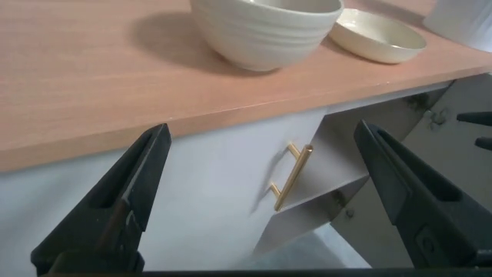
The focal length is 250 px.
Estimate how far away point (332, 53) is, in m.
0.319
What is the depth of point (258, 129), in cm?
26.5
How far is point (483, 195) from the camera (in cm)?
52.7
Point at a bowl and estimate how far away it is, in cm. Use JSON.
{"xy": [265, 33], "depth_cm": 19.3}
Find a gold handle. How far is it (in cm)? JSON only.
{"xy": [303, 155], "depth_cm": 32.2}
